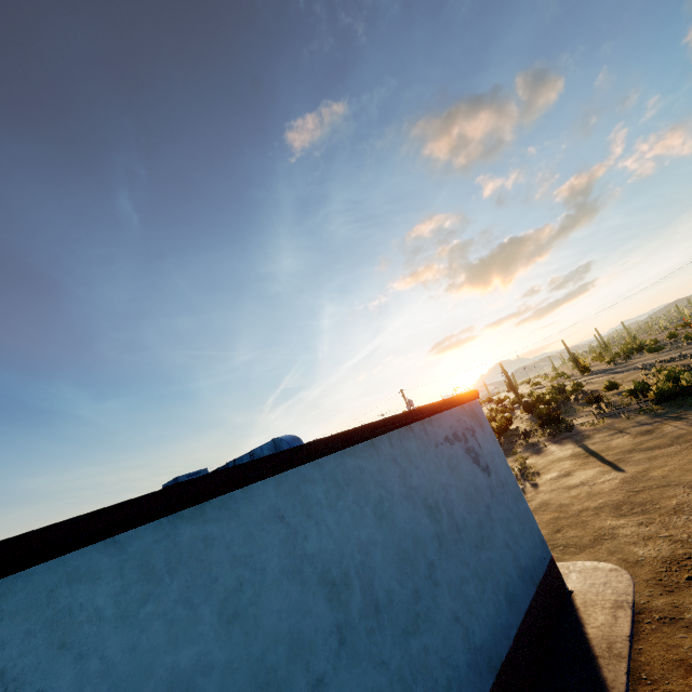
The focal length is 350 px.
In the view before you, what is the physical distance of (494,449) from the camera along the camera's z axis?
8.81 m

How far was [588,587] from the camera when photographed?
7980 mm

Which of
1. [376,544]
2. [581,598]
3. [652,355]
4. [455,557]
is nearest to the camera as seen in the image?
[376,544]

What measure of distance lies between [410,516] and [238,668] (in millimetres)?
3221

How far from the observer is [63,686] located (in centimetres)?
254

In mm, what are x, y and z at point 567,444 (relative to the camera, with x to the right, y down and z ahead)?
(14489, 6483, 22672)

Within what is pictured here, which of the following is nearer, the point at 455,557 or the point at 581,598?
the point at 455,557

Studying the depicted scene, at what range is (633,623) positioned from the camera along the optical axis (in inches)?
257

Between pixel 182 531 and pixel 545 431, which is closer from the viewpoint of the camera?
pixel 182 531

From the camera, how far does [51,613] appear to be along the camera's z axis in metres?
2.66

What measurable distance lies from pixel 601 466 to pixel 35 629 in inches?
787

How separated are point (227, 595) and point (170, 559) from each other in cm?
70

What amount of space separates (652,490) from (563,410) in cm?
2969

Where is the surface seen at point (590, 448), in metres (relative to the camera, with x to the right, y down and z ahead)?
(14.10, 5.88, 19.92)

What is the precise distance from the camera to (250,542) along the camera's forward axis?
387 centimetres

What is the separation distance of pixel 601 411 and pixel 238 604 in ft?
112

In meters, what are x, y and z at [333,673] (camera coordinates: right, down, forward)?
(-0.14, 3.63, 3.84)

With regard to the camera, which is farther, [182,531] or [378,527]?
[378,527]

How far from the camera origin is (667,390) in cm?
2269

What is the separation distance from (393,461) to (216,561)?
3.29 meters

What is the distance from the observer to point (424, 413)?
7211mm

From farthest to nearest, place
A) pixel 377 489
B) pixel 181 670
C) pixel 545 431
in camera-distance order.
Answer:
pixel 545 431
pixel 377 489
pixel 181 670

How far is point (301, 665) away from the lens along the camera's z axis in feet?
12.0
